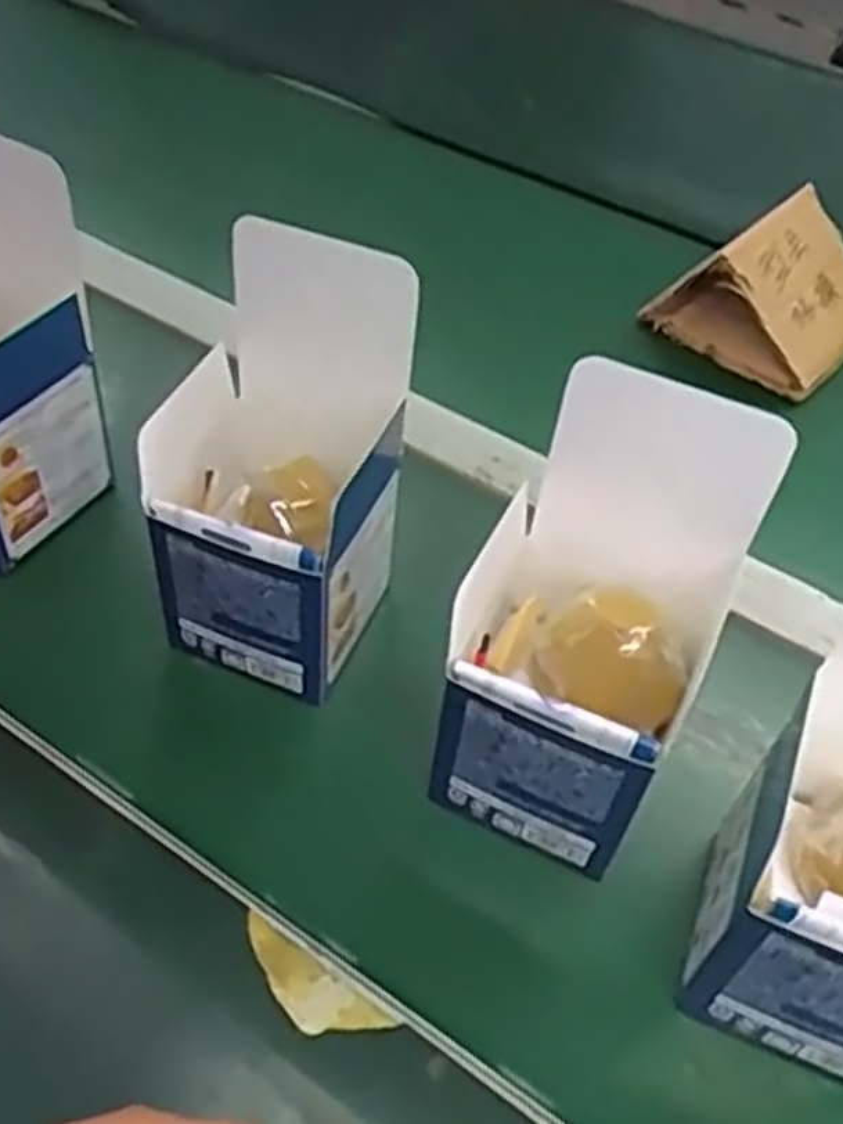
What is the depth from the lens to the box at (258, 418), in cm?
44.8
